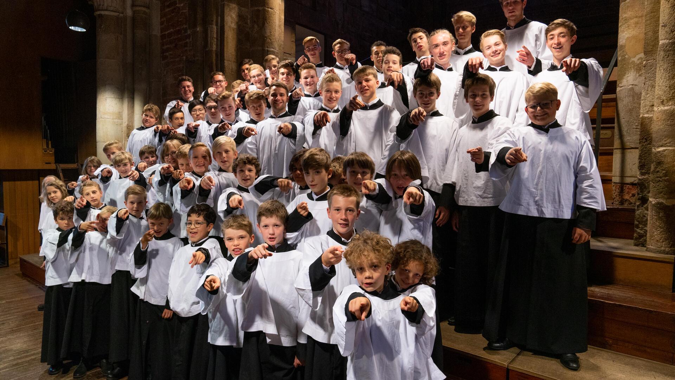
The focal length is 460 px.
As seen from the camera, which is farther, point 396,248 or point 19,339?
point 19,339

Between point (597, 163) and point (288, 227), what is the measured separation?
414 cm

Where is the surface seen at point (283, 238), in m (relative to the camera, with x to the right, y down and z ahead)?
(-0.36, 0.32, 3.04)

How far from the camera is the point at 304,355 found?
2875mm

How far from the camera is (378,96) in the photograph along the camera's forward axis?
176 inches

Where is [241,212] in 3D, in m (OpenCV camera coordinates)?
(-0.78, 0.18, 3.71)

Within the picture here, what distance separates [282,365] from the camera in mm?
2969

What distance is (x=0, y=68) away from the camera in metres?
8.12

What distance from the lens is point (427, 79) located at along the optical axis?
11.2ft

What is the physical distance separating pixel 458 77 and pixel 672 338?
2.44 meters

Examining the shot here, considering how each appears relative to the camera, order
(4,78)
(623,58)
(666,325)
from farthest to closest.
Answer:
1. (4,78)
2. (623,58)
3. (666,325)

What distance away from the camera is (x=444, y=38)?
422 cm

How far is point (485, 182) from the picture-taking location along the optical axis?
3242 mm

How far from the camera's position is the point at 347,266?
2.58m

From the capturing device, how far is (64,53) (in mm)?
9055

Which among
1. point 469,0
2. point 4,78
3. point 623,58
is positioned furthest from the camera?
point 469,0

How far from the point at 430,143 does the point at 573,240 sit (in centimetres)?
120

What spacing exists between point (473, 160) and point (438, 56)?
65.8 inches

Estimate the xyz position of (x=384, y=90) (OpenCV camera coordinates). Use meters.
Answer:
(0.46, -0.96, 4.46)

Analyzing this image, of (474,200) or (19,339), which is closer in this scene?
(474,200)

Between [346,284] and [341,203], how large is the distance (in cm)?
51

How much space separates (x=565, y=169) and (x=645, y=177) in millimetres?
1507
